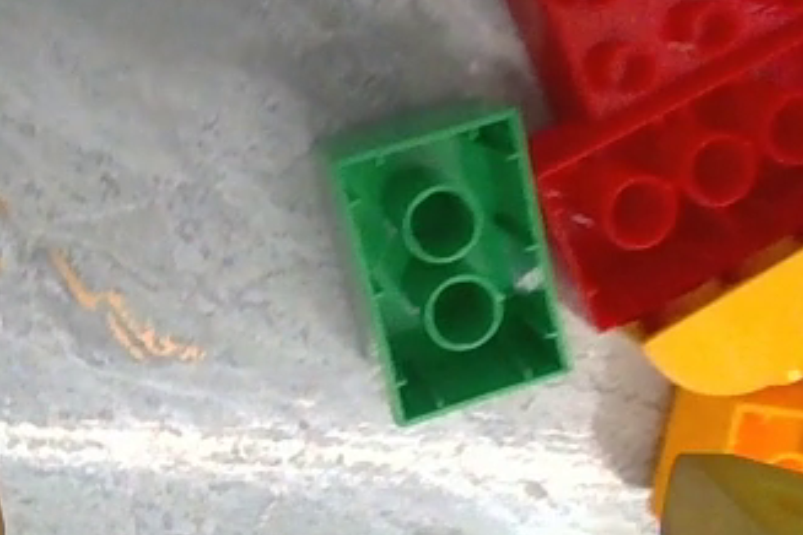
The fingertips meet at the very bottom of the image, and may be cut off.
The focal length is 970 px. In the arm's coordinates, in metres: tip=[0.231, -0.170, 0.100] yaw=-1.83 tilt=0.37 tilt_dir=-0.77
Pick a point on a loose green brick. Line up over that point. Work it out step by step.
Loose green brick: at (445, 263)
Where the gripper would land: (238, 284)
Error right in the picture ≈ 0.033 m
Error up in the picture ≈ 0.007 m
Picture right, in the arm's axes = (cos(yaw), sin(yaw)) = (cos(-1.83), sin(-1.83)) = (-0.256, -0.967)
Picture up, in the arm's axes = (-sin(yaw), cos(yaw)) = (0.967, -0.256)
Move = error right × picture right + error up × picture up = 0.033 × (-0.256, -0.967) + 0.007 × (0.967, -0.256) = (-0.002, -0.034) m
Goal = tip + move = (0.231, -0.170) + (-0.002, -0.034) = (0.229, -0.204) m
Distance to move = √((-0.002)² + (-0.034)²) = 0.034 m
Lined up before moving (within 0.02 m)? 0.034 ≥ 0.02, so no
